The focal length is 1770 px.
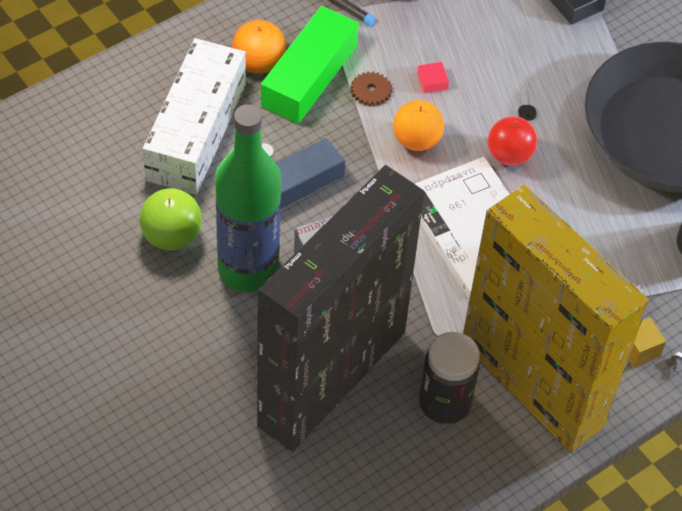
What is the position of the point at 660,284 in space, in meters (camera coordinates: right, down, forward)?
(0.397, 0.035, 2.202)

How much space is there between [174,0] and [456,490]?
1.647 meters

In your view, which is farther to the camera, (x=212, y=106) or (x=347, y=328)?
(x=212, y=106)

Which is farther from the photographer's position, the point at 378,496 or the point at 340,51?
the point at 340,51

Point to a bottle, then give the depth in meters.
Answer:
[247,207], 2.025 meters

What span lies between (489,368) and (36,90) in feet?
2.336

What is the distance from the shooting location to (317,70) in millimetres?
2311

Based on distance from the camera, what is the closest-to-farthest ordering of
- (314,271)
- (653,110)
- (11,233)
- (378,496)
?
(314,271), (378,496), (11,233), (653,110)

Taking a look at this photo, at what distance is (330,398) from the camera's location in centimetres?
205.1

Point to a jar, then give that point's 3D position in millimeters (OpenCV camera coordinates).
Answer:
(449, 377), at (122, 138, 1993)

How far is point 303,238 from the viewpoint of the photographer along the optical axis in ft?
7.003

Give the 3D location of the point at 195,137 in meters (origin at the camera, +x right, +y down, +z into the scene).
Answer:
(-0.182, -0.148, 2.216)

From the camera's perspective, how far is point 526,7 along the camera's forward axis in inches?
96.42

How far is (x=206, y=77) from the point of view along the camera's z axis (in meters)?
2.271

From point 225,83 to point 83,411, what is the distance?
1.553 ft

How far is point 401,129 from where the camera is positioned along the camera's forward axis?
226.4 centimetres

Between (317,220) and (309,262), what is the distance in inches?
15.62

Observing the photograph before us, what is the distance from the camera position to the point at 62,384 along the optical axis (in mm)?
2091

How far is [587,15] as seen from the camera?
2.439 metres
